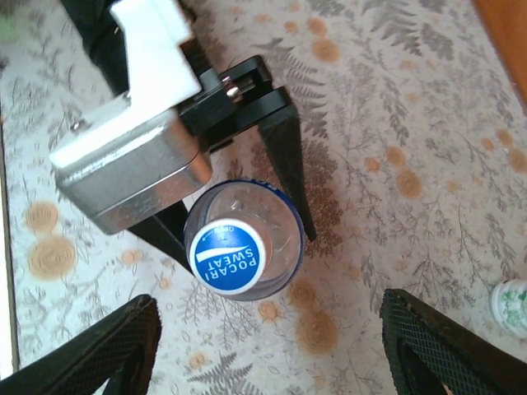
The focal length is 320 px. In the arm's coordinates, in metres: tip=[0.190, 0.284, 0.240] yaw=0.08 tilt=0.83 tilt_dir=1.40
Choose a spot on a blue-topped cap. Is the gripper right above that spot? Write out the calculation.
Blue-topped cap: at (227, 255)
Where the gripper would land: (207, 310)
Error right in the picture: about -0.012 m (as if seen from straight overhead; perspective puts the point's pixel right of the landing spot)
Error up in the picture: about 0.018 m
Picture right, in the arm's axes = (cos(yaw), sin(yaw)) = (cos(0.08), sin(0.08)) = (0.997, 0.080)
Picture up, in the arm's axes = (-sin(yaw), cos(yaw)) = (-0.080, 0.997)
Move = error right * picture right + error up * picture up = -0.012 * (0.997, 0.080) + 0.018 * (-0.080, 0.997) = (-0.013, 0.017) m
New position = tip + move = (0.190, 0.284) + (-0.013, 0.017) = (0.177, 0.301) m
Length of the move = sqrt((-0.013)^2 + 0.017^2) = 0.021 m
Lined up (within 0.02 m)? 0.021 >= 0.02, so no
